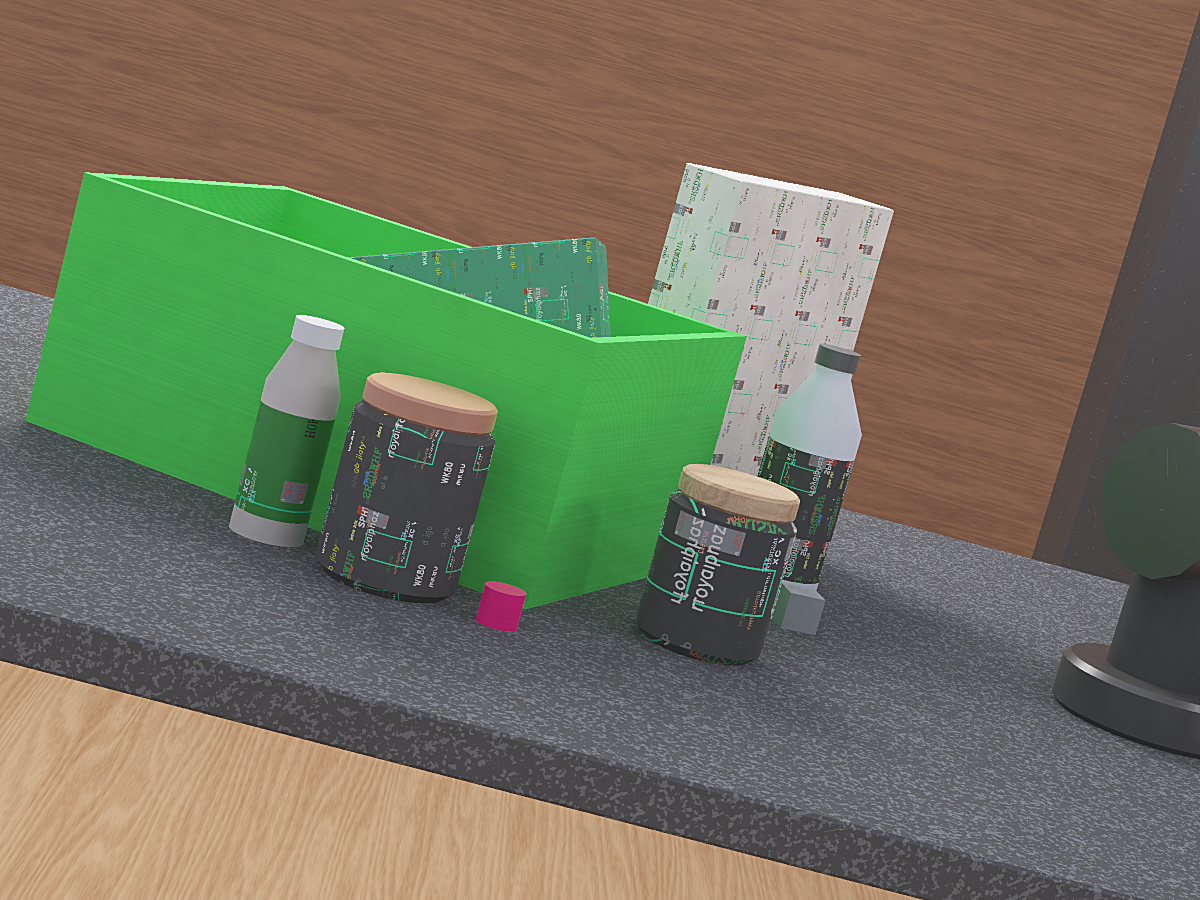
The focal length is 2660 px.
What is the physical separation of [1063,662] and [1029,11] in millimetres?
2928

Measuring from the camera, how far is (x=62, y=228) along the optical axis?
190.53 inches

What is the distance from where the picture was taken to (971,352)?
4.618 m

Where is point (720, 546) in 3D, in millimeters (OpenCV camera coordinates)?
(72, 58, 1600)

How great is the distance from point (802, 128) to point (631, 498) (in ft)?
9.704

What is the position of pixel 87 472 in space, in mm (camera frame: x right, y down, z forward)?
(-321, 14, 1667)

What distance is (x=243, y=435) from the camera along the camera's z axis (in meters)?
1.698

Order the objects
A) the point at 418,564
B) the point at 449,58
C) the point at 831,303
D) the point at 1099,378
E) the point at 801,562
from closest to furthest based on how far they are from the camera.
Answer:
the point at 418,564 → the point at 801,562 → the point at 831,303 → the point at 1099,378 → the point at 449,58

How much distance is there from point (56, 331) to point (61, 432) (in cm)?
6.6

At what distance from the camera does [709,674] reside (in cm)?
159.1

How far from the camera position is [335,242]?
6.388 feet

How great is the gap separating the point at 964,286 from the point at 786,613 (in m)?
2.912

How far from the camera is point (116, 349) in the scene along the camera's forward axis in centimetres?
173.2

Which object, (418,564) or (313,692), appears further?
(418,564)

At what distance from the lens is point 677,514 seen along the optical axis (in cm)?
161.6

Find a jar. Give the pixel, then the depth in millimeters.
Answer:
(718, 565), 1602 millimeters

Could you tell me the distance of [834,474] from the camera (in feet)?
6.026

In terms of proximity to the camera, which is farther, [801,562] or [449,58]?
[449,58]
